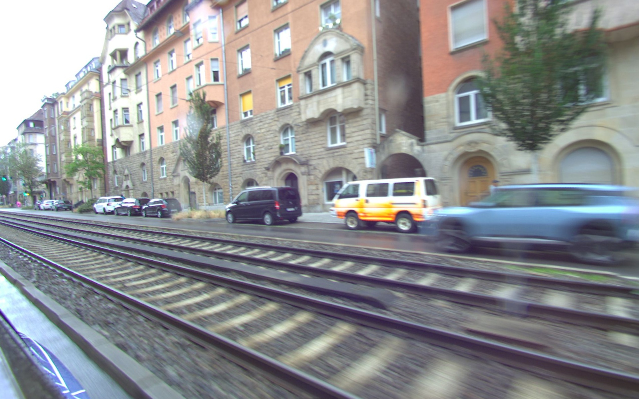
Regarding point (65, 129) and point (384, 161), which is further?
point (65, 129)

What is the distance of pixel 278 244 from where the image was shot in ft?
33.1

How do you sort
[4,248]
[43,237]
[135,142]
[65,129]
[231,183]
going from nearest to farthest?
[4,248], [43,237], [231,183], [135,142], [65,129]

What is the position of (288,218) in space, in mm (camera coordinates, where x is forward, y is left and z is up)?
(16464, 1275, -970)

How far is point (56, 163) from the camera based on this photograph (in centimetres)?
6002

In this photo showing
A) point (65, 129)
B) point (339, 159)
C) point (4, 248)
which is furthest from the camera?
point (65, 129)

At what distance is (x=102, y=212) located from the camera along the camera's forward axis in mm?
31686

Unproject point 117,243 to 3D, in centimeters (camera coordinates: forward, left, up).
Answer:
(1117, 663, -147)

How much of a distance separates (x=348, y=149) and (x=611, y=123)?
36.5ft

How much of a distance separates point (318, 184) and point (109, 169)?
3544 centimetres

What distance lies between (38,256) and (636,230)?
43.8 feet

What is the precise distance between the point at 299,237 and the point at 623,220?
8301 millimetres

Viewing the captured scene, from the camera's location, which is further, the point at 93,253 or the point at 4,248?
the point at 4,248

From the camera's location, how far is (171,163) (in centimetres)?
3243

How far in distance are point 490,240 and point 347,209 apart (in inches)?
260

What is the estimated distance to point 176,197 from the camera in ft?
104

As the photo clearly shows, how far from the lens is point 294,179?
887 inches

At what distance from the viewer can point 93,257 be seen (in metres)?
9.49

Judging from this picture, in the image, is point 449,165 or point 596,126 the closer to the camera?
point 596,126

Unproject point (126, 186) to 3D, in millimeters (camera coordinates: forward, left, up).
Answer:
(39517, 22359, 1364)

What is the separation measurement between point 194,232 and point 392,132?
1067 centimetres

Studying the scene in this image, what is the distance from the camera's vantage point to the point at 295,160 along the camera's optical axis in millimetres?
21167

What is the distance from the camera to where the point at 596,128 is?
1192 centimetres
